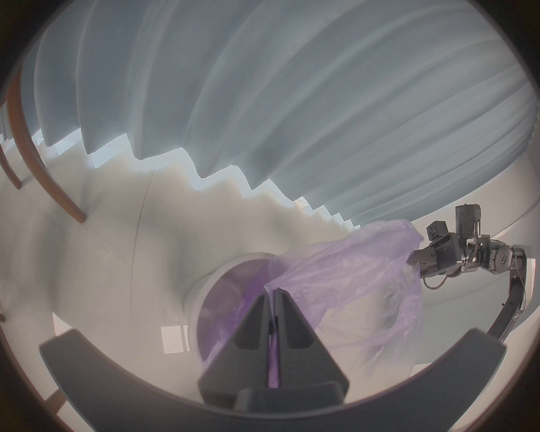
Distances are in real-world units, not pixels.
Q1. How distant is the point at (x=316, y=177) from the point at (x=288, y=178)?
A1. 12.0 cm

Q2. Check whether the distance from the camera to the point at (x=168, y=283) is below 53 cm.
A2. yes

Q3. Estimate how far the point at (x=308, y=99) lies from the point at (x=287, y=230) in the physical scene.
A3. 51.0 cm

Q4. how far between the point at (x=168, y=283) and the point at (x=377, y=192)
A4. 100.1 cm

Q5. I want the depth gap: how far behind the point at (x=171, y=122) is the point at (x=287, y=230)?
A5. 36.2 cm

